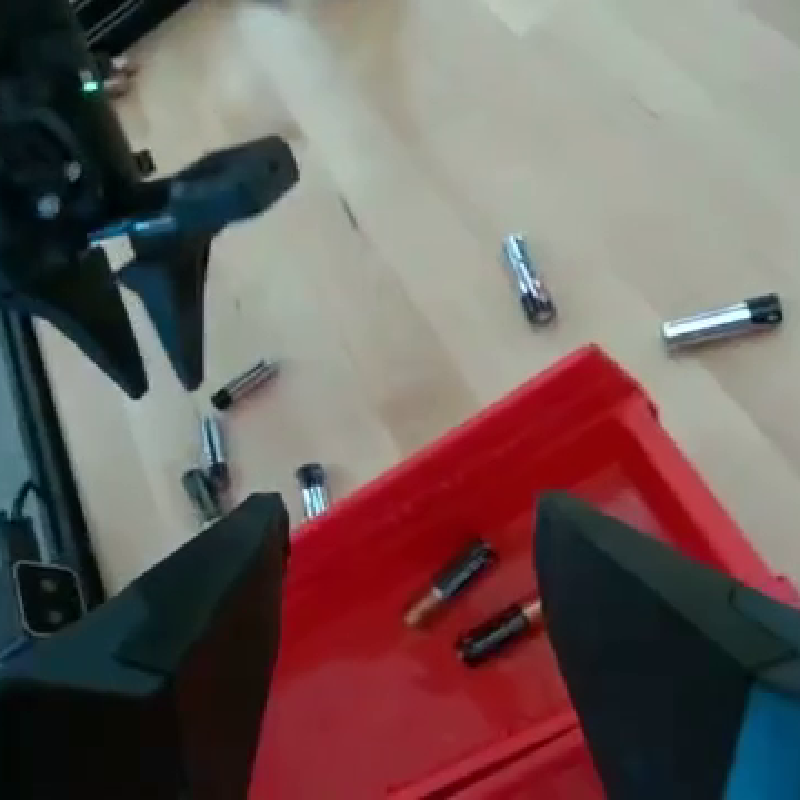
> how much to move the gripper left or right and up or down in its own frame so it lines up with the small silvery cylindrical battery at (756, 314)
Right: 16.8 cm, down: 2.2 cm.
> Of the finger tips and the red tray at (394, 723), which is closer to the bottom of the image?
The red tray at (394, 723).
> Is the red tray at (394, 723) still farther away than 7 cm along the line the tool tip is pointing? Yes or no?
Yes.
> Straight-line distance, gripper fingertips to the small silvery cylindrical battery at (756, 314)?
Approximately 27.3 cm.
